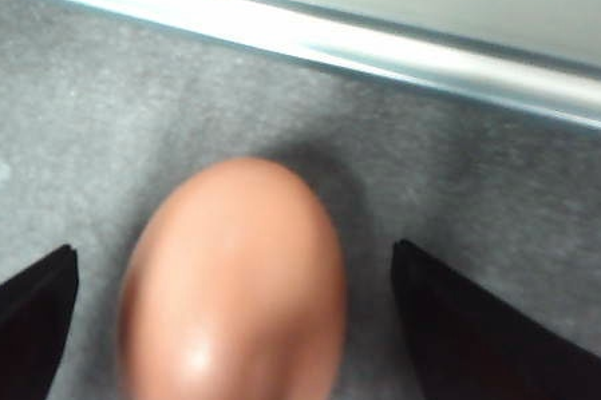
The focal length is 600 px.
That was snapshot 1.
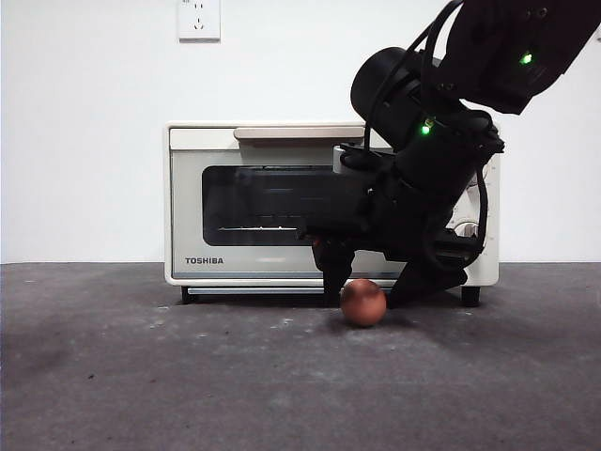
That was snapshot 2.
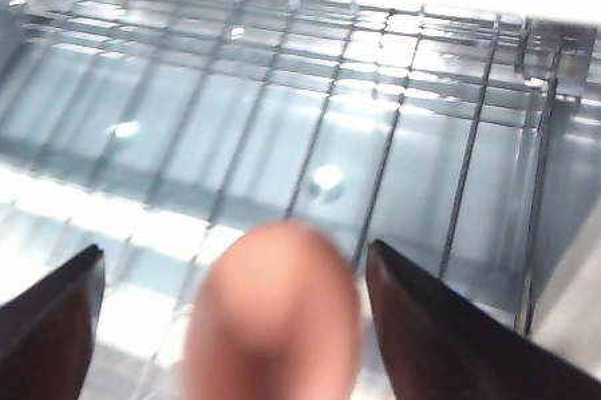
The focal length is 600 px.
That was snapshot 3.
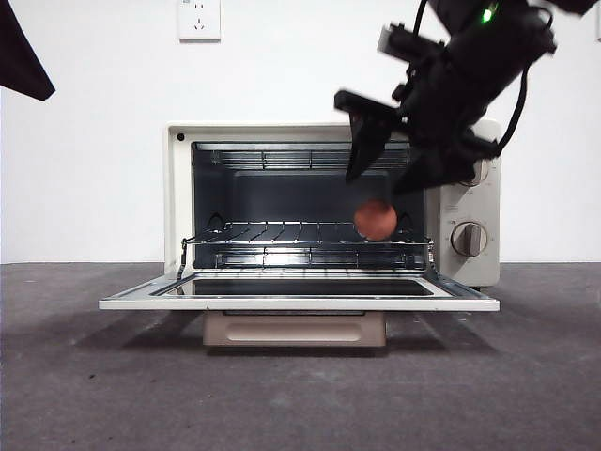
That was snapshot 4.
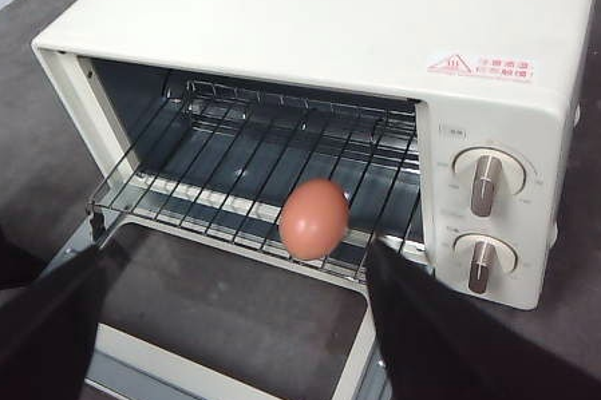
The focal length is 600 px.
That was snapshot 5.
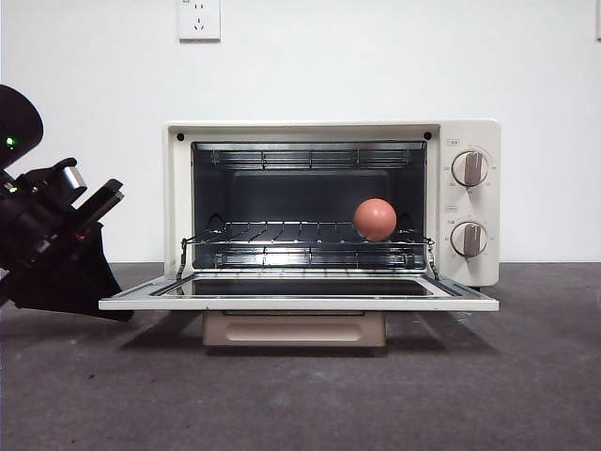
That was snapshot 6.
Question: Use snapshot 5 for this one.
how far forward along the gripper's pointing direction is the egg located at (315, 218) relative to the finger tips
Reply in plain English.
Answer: Roughly 238 mm.

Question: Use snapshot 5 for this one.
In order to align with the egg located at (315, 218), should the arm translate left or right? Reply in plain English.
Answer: Confirmed: right.

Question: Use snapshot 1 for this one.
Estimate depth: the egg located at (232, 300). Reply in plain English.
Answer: About 105 mm.

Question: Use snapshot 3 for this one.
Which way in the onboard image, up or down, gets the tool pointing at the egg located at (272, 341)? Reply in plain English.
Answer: Direction: down.

